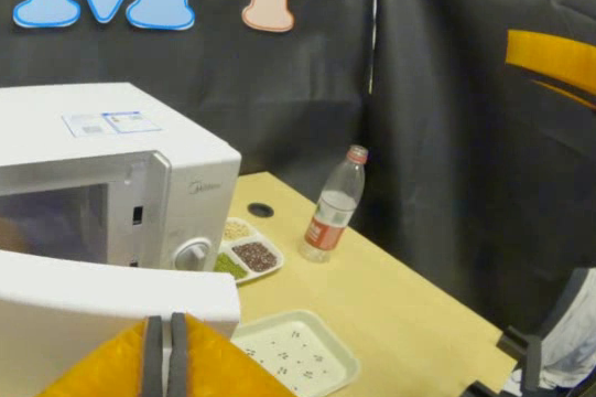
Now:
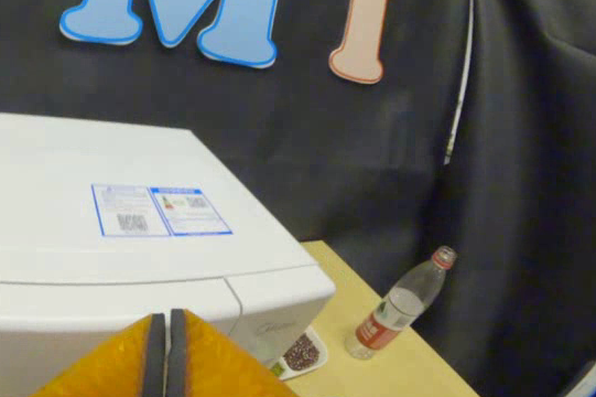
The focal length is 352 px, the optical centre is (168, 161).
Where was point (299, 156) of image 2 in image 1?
[228, 99]
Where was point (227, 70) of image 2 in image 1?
[155, 34]
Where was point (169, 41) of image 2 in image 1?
[103, 18]
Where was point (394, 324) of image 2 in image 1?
[333, 221]
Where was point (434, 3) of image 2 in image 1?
out of view
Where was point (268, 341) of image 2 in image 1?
[203, 200]
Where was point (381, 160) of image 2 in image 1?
[306, 96]
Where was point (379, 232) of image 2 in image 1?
[320, 159]
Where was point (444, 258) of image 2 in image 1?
[358, 155]
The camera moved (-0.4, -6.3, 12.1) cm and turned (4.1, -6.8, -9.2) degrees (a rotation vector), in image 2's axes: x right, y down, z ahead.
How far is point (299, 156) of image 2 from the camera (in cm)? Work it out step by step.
In image 1: (228, 99)
Lens distortion: too large to triangulate
Depth by eye ~ 66.2 cm
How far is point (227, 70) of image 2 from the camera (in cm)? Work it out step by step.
In image 1: (155, 34)
Lens distortion: too large to triangulate
Depth by eye ~ 55.2 cm
